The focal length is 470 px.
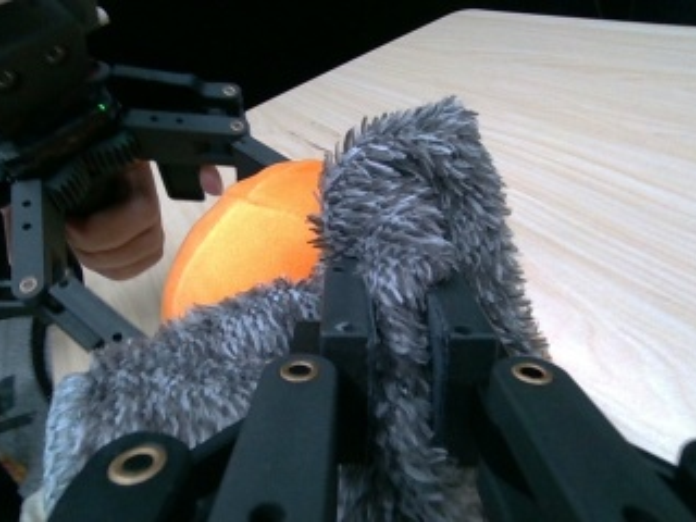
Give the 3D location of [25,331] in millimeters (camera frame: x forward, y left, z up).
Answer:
(1534, 1066, -234)

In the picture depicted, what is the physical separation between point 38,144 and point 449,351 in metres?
0.175

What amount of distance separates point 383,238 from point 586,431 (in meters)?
0.047

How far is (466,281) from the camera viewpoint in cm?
8.9

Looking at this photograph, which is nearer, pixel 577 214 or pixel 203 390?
pixel 203 390

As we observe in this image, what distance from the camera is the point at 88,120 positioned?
18.3cm

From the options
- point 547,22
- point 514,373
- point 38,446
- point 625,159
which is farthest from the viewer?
point 38,446

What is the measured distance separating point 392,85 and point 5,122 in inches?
16.07

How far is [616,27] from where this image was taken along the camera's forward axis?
0.485m

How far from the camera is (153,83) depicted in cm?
20.0

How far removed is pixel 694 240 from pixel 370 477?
0.252 meters

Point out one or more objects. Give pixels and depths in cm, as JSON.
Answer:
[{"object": "grey cloth", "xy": [425, 218], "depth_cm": 9.1}]

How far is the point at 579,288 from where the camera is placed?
24.6 centimetres

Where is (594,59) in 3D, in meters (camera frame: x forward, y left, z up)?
(0.441, -0.230, 0.187)

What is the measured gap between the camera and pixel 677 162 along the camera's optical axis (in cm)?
30.2

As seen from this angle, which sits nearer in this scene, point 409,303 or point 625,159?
point 409,303

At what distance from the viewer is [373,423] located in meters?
0.080

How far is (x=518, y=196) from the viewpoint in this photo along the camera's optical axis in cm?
31.5
